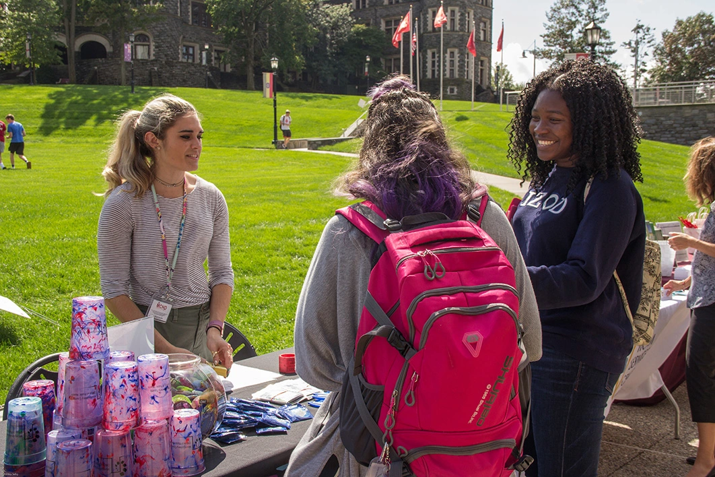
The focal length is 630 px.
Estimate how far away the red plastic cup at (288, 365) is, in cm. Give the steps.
Edge pixels: (287, 353), (287, 374)
True span: about 10.7 cm
Span in the image = 374 - 353 = 21 px
Distance from the camera = focal length * true span / span in the image = 630 * 10.7 / 21 = 321.0 cm
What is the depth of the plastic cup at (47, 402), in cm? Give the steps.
Edge pixels: (40, 379), (45, 434)
True span: about 18.0 cm
Span in the image = sqrt((45 - 40)^2 + (434 - 379)^2) = 55 px
Distance from the camera = focal length * true span / span in the image = 630 * 18.0 / 55 = 206.2 cm
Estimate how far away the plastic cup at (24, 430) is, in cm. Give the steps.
Edge pixels: (24, 396), (24, 465)
True span: about 20.0 cm
Span in the image = 465 - 396 = 69 px
Distance from the camera = focal length * true span / span in the image = 630 * 20.0 / 69 = 182.6 cm
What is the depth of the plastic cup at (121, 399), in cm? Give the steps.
Edge pixels: (122, 361), (120, 430)
True span: about 19.9 cm
Span in the image = sqrt((122 - 120)^2 + (430 - 361)^2) = 69 px
Distance from the camera = focal length * true span / span in the image = 630 * 19.9 / 69 = 181.7 cm
